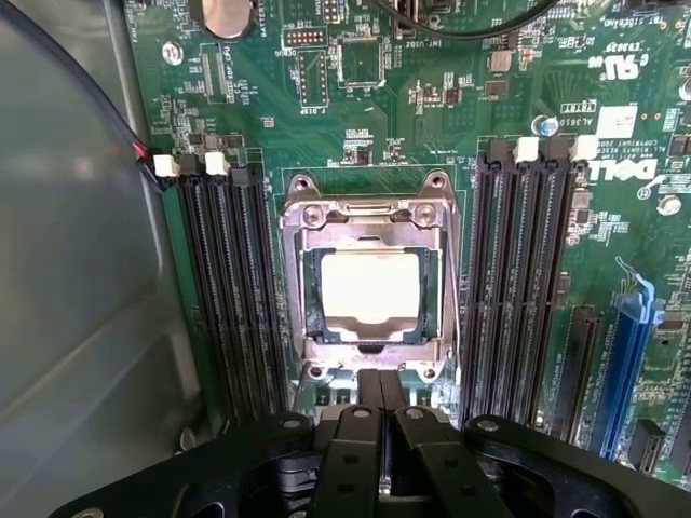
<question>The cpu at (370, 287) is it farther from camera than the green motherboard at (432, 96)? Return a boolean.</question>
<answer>True</answer>
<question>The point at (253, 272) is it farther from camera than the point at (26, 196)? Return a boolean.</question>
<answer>True</answer>
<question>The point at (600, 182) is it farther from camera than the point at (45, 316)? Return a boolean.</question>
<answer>True</answer>
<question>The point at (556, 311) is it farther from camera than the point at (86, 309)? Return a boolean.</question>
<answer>True</answer>
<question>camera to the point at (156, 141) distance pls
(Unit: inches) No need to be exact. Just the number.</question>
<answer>7</answer>
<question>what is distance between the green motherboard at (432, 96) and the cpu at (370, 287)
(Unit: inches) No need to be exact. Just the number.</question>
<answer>3</answer>
